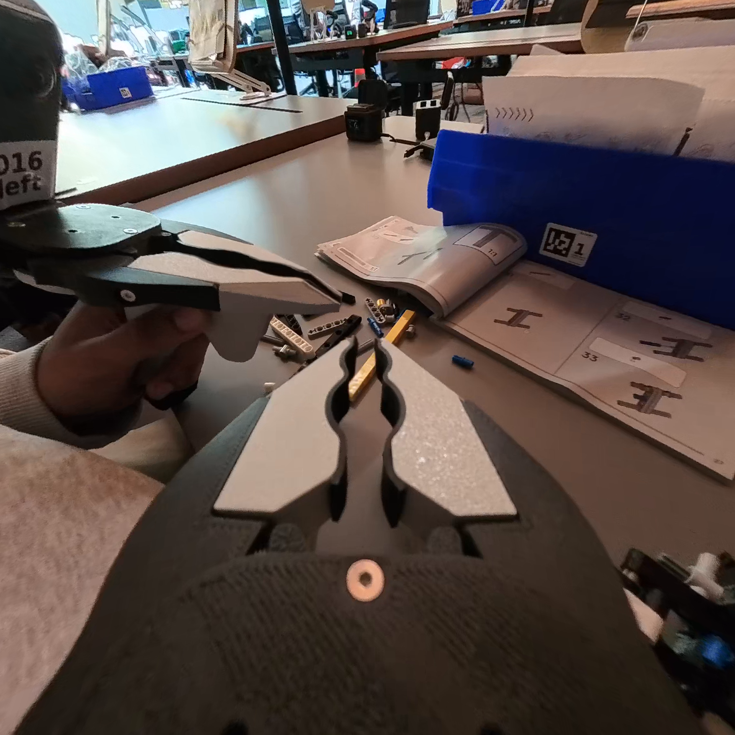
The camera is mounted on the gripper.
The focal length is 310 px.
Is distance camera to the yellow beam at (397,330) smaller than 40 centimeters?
Yes.
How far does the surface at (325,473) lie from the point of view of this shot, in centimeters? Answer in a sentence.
From where the picture was taken, the surface at (325,473) is about 7.2 centimeters away.
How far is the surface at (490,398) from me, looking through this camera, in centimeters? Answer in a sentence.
From where the picture was taken, the surface at (490,398) is about 20.8 centimeters away.
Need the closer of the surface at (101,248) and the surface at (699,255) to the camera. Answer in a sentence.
Between the surface at (101,248) and the surface at (699,255), the one closer to the camera is the surface at (101,248).
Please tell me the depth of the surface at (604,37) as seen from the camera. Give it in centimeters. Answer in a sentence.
The surface at (604,37) is at a depth of 31.6 centimeters.
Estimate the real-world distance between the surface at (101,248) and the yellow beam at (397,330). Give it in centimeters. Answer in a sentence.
Going straight from the surface at (101,248) to the yellow beam at (397,330) covers 18.6 centimeters.
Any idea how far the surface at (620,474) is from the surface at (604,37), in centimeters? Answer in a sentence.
The real-world distance between the surface at (620,474) and the surface at (604,37) is approximately 43.5 centimeters.
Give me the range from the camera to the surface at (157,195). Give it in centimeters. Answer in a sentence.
The estimated depth of the surface at (157,195) from the camera is 57.4 centimeters.
